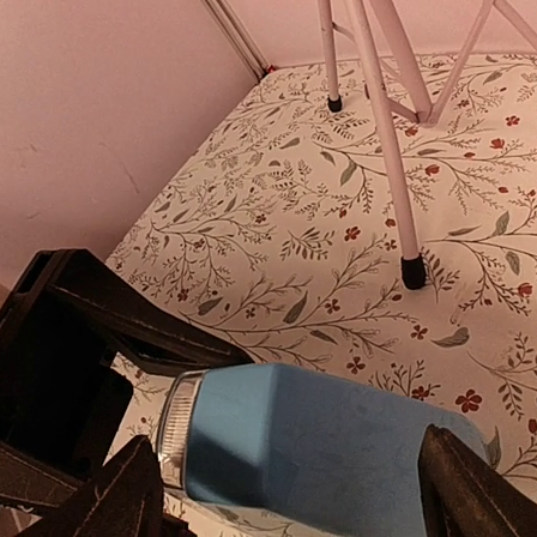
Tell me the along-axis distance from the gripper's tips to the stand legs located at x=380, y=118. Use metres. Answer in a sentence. Along where the gripper points, the separation between its tips and the stand legs located at x=380, y=118 is 0.222 m.
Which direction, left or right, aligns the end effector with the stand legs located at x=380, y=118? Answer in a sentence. Horizontally, the stand legs located at x=380, y=118 is offset from the gripper to the right.
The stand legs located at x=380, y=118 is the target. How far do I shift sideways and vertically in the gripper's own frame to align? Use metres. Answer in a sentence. The gripper should go 0.066 m to the right and 0.053 m up.
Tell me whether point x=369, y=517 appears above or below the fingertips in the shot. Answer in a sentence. In the shot, point x=369, y=517 is below the fingertips.
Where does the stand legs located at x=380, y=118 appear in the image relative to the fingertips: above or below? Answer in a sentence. The stand legs located at x=380, y=118 appears above the fingertips in the image.
